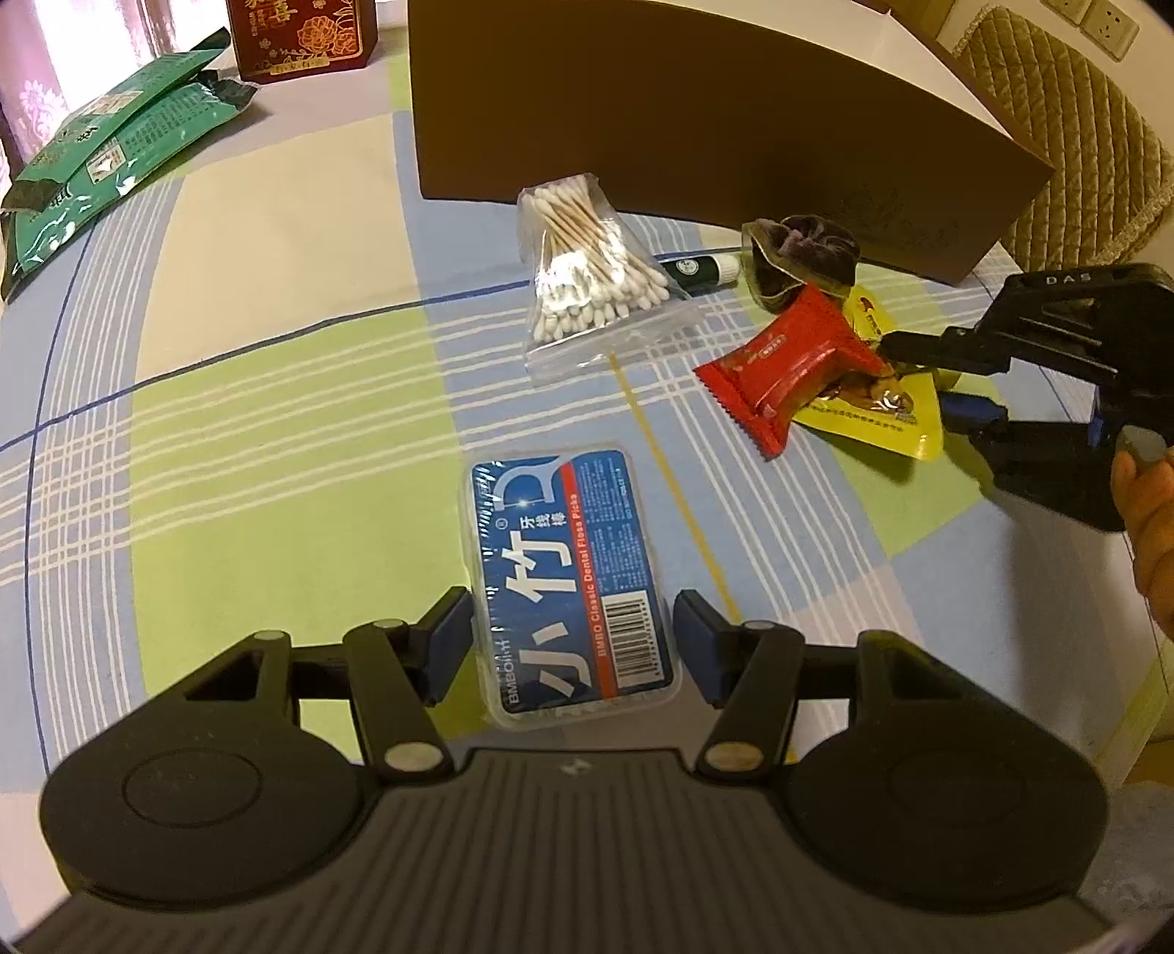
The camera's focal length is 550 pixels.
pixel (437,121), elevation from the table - 5.0 cm.
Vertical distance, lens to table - 18.0 cm.
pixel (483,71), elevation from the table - 7.8 cm.
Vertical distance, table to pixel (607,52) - 9.1 cm.
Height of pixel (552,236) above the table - 2.0 cm.
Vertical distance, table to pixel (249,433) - 0.0 cm.
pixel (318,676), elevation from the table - 8.1 cm.
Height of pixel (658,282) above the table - 2.0 cm.
